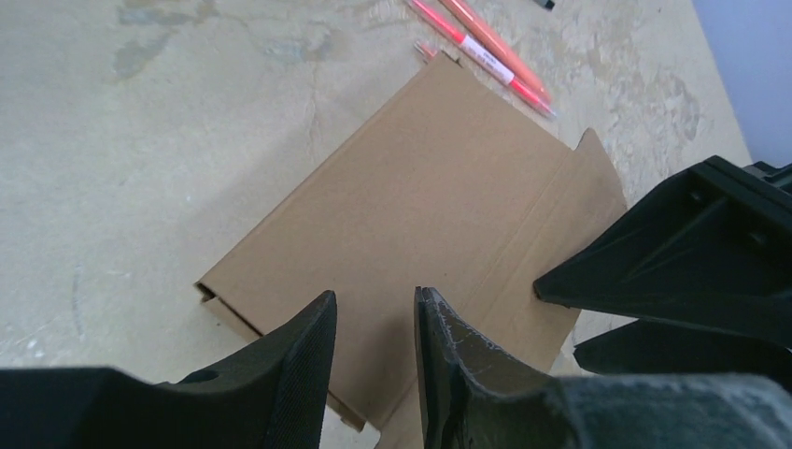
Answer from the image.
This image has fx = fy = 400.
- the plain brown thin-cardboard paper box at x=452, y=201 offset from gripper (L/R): 0.033 m to the right
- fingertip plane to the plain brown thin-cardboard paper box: 0.059 m
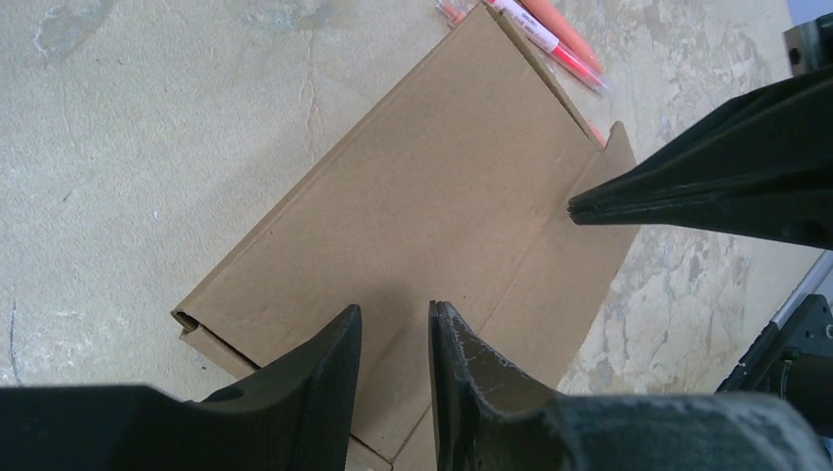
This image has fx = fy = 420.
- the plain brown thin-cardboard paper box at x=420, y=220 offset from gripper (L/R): 0.007 m to the right
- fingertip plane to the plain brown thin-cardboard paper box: 0.034 m
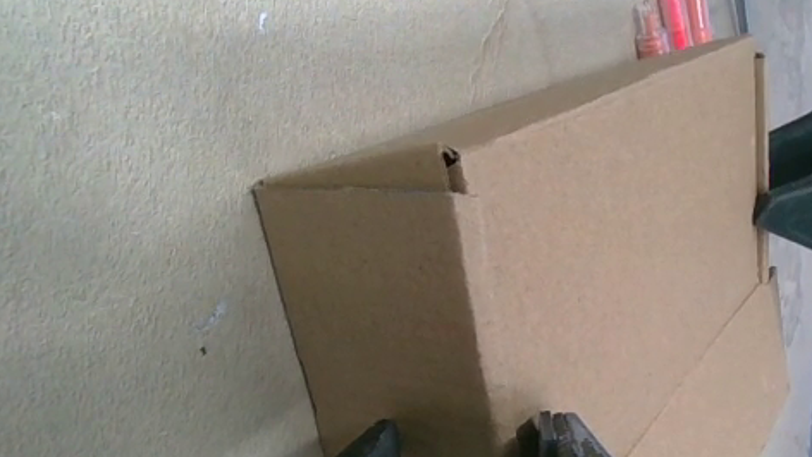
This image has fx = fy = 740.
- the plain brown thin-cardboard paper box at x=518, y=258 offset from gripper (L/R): 0.008 m to the right
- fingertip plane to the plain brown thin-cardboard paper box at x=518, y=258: 0.017 m
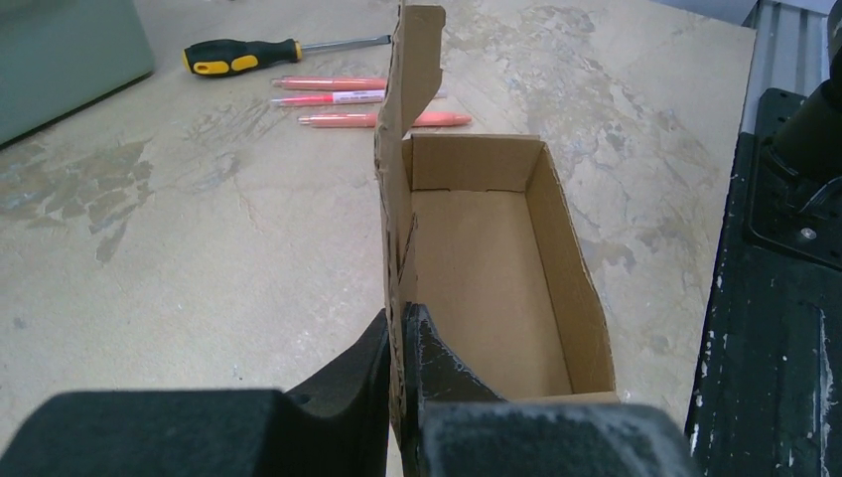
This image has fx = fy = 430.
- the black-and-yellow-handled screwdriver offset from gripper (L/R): 0.178 m to the left
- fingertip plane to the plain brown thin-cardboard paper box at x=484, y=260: 0.100 m
